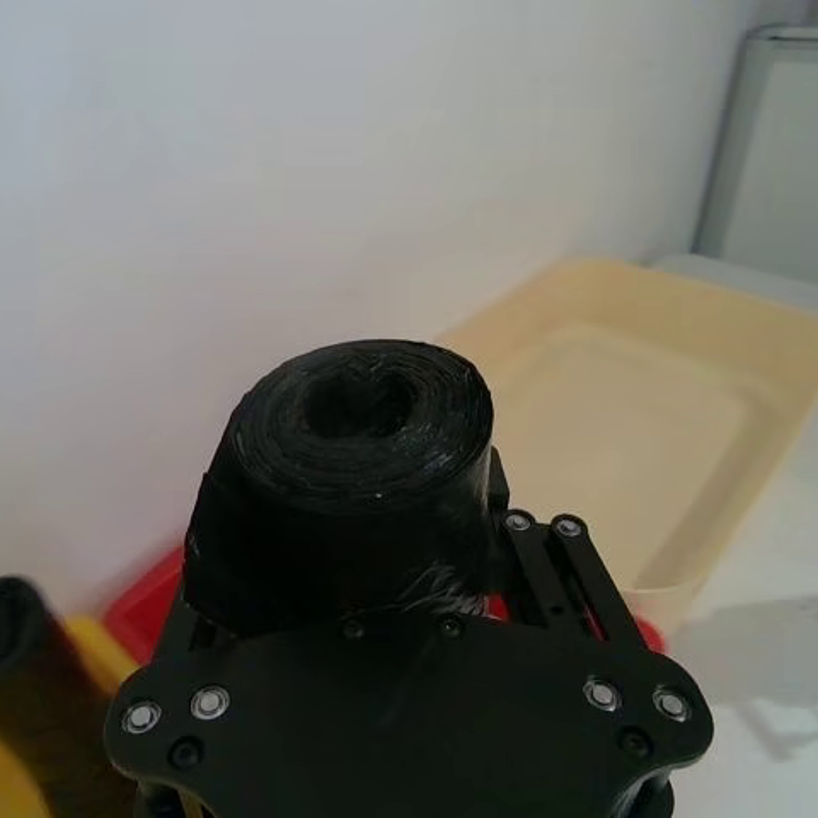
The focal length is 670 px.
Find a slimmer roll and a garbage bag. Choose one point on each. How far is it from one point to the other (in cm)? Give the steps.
Slimmer roll: at (12, 656), depth ≈ 23.4 cm
Garbage bag: at (350, 462), depth ≈ 11.9 cm
Gap across the image ≈ 14.4 cm
Depth gap = 23.4 − 11.9 = 11.5 cm
Distance = √(gap across the image² + depth gap²) = √(14.4² + 11.5²) = 18.4 cm
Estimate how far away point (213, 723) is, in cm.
10.4
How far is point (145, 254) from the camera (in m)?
0.33
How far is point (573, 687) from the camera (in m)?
0.11
